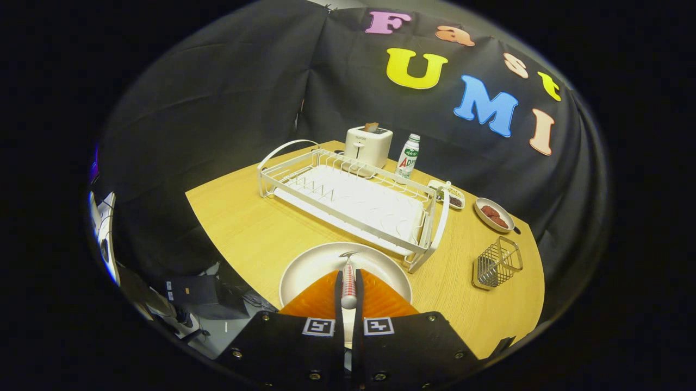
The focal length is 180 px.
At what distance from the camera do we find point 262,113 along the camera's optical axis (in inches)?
29.08

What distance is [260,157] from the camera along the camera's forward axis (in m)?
0.881

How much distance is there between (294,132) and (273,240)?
93.8 centimetres

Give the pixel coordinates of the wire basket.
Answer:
[497,263]

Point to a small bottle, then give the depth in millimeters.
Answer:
[408,156], 535 millimeters

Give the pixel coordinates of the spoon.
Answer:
(348, 282)

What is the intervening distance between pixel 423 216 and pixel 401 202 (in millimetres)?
77

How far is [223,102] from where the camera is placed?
0.523 metres

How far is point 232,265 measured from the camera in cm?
23.3

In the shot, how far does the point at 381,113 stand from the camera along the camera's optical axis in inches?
32.12

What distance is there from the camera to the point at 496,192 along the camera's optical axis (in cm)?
74.8

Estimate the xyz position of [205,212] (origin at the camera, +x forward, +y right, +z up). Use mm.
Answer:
(322, -355, -28)

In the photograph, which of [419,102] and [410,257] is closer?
[410,257]

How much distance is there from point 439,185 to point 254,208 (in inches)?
25.20

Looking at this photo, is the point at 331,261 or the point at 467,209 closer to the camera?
the point at 331,261

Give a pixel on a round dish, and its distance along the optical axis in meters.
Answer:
[493, 214], 0.526 meters

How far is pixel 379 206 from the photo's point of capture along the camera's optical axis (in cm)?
44.8

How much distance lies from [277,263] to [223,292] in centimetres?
67.2

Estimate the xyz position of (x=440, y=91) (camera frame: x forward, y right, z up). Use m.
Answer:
(0.641, 0.438, 0.639)

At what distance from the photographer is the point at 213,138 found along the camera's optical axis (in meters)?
0.592

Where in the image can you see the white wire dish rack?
(353, 201)

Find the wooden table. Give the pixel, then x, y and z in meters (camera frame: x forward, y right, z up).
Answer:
(244, 228), at (0.315, -0.221, -0.061)
